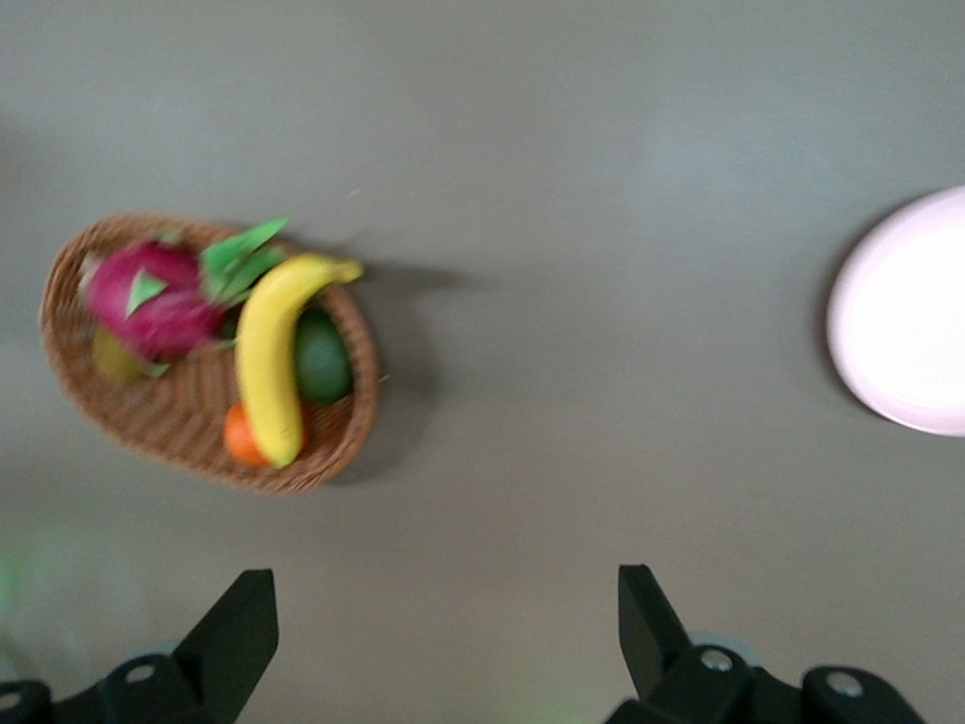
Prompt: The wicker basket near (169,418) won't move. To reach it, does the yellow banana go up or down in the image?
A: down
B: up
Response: A

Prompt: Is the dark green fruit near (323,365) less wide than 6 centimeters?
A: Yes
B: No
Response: A

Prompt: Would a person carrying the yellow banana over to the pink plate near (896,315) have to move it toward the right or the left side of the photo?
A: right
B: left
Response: A

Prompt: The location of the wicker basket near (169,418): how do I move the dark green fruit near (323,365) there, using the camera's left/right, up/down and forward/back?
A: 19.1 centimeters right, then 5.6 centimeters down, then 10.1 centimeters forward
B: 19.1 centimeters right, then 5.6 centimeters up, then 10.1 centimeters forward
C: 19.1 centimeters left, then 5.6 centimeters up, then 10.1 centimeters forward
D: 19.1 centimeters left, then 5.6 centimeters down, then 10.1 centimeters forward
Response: D

